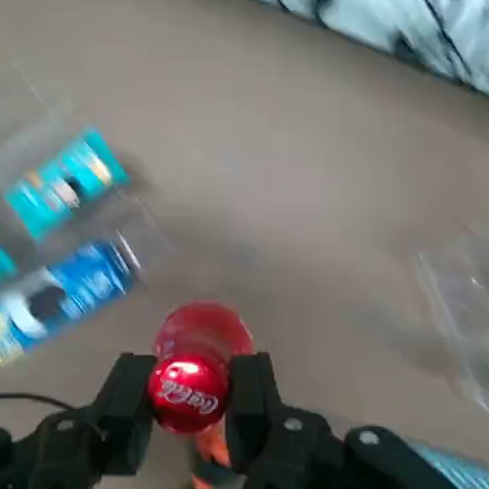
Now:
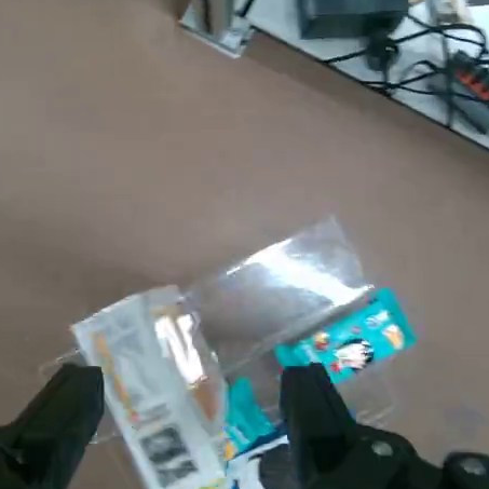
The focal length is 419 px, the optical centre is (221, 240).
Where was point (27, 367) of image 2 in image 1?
out of view
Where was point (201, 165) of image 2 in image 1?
out of view
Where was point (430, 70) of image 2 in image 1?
out of view
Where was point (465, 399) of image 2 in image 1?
[239, 235]
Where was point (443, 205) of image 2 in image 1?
[201, 55]
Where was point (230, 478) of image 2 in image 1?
[5, 314]
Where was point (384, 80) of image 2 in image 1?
out of view
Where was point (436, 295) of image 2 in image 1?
[203, 142]
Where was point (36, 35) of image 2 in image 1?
out of view
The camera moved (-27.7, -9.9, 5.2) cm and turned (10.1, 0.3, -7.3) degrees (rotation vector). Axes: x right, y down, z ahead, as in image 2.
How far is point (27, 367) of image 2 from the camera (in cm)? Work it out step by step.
In image 1: out of view, so can't triangulate
Depth ≈ 50.2 cm
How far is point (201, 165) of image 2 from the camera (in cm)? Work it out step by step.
In image 1: out of view, so can't triangulate
Depth ≈ 51.6 cm
